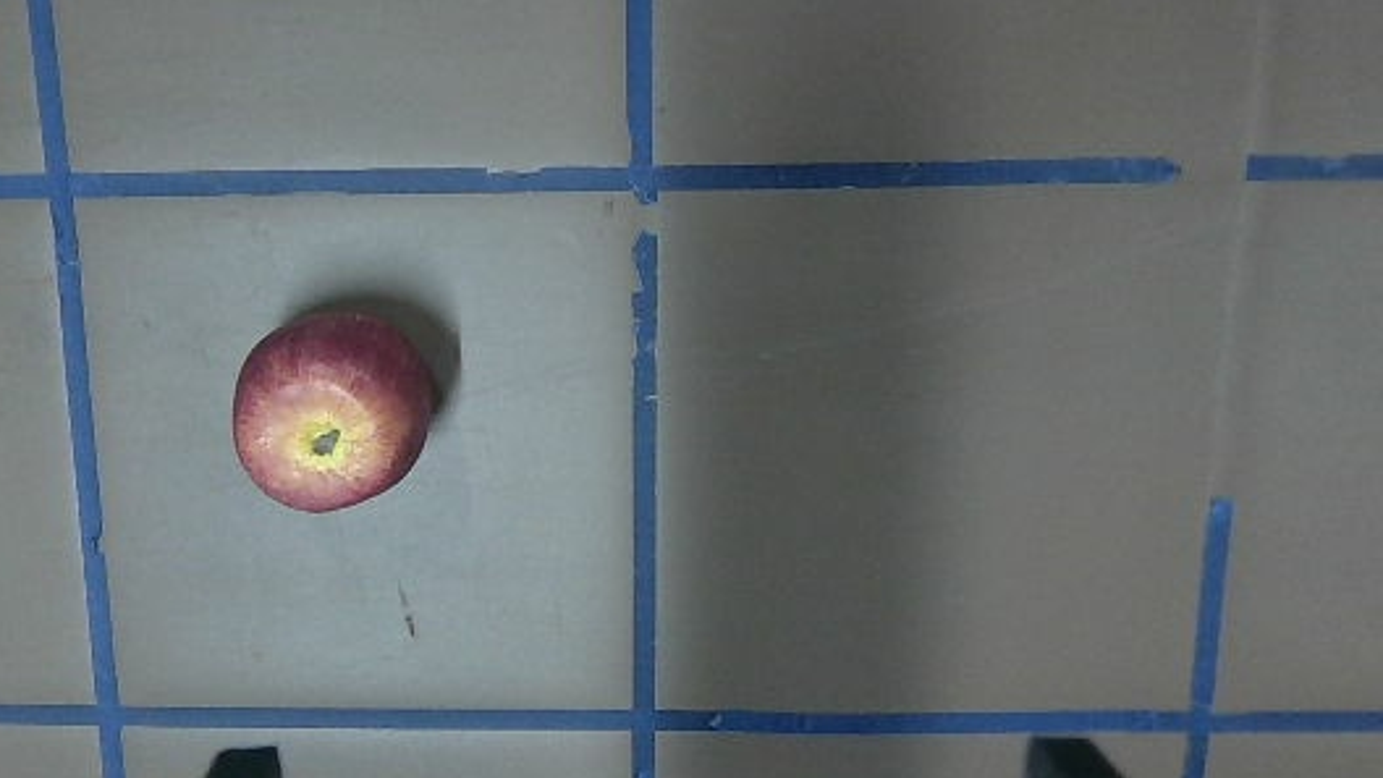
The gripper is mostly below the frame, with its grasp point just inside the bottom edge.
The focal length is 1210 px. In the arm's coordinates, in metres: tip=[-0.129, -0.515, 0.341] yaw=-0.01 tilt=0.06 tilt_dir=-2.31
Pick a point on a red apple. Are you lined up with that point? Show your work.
Red apple: at (331, 412)
Where the gripper would land: (618, 341)
Error right in the image ≈ -0.106 m
Error up in the image ≈ -0.014 m
Image right, in the arm's axes = (cos(yaw), sin(yaw)) = (cos(-0.01), sin(-0.01)) = (1.000, -0.010)
Image up, in the arm's axes = (-sin(yaw), cos(yaw)) = (0.010, 1.000)
Move = error right × image right + error up × image up = -0.106 × (1.000, -0.010) + (-0.014) × (0.010, 1.000) = (-0.106, -0.013) m
Target = tip + move = (-0.129, -0.515) + (-0.106, -0.013) = (-0.235, -0.528) m
Distance to move = √((-0.106)² + (-0.013)²) = 0.107 m
Lined up (within 0.02 m)? 0.107 ≥ 0.02, so no
